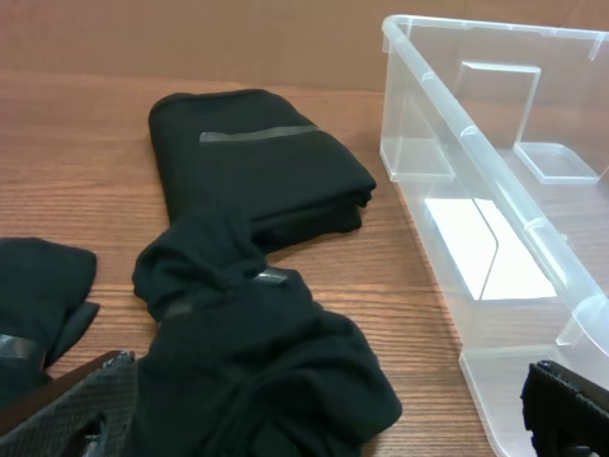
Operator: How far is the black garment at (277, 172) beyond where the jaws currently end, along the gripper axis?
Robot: 249 mm
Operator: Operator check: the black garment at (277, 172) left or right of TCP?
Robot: Left
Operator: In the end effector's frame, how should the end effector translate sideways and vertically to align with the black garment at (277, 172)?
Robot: Left by 46 mm, then down by 32 mm
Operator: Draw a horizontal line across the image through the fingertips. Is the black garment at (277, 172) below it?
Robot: No
